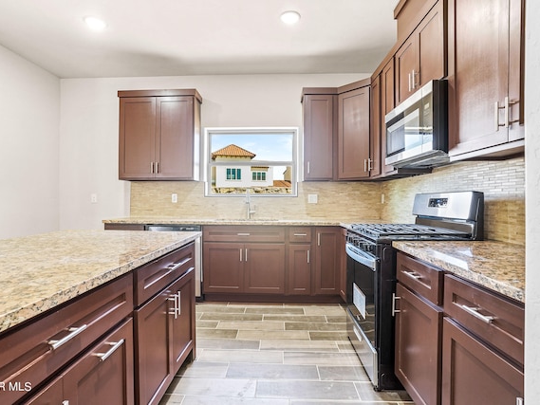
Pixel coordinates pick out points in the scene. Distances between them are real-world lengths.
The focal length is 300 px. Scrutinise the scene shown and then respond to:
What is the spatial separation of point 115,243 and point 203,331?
4.25 ft

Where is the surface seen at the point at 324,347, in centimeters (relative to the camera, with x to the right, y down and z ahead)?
(40, 107, 219)

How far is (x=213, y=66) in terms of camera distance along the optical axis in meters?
3.48

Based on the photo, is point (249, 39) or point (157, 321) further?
point (249, 39)

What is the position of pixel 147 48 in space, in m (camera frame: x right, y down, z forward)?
(-1.27, -1.59, 3.08)

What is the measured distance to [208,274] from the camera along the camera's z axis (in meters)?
3.14

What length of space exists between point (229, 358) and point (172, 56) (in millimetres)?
3029

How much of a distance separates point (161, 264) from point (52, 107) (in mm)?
3444

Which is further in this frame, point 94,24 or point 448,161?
point 94,24

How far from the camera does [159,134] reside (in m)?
3.38

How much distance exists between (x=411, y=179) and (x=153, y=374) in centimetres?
256

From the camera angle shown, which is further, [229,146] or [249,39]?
[229,146]

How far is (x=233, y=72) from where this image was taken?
3636mm

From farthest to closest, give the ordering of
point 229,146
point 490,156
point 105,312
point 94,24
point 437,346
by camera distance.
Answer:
1. point 229,146
2. point 94,24
3. point 490,156
4. point 437,346
5. point 105,312

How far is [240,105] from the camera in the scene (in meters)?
3.70

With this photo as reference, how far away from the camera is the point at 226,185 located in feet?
12.3

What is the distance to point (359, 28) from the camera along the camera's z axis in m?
2.73

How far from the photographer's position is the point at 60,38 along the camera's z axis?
289 centimetres

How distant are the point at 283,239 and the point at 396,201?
1253mm

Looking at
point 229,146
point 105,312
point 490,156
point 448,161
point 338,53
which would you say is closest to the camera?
point 105,312

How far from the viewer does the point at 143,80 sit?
3.78 m

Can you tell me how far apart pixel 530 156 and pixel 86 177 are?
14.2 feet

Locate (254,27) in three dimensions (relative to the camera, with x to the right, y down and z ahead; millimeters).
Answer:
(-138, -1588, 2701)
